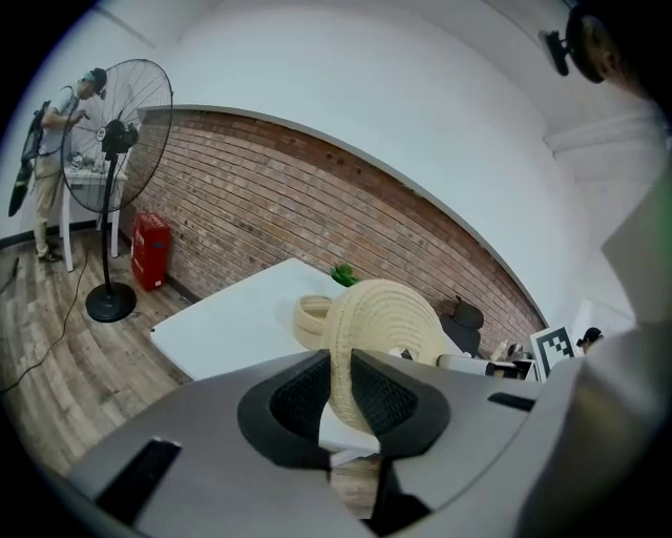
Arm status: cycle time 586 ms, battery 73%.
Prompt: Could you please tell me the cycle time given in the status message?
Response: 586 ms

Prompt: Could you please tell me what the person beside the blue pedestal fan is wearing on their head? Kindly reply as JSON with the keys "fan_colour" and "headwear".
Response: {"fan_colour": "black, not blue", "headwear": "a dark cap"}

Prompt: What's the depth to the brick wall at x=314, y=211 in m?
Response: 0.883 meters

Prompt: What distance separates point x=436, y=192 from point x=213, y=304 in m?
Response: 1.041 meters

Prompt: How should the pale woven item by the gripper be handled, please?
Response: Gently, without crushing the weave.

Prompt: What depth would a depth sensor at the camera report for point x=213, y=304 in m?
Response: 0.324 meters

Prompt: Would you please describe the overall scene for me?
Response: This is a wide, fisheye-style view of a room with a wood-look floor and white upper walls above a stretch of brick. A white table with a pale woven item and a green plant near it sits beyond the gripper, while a tall fan, a red case and a person stand to the left. More people and a framed black-and-white pattern are partly visible on the right.

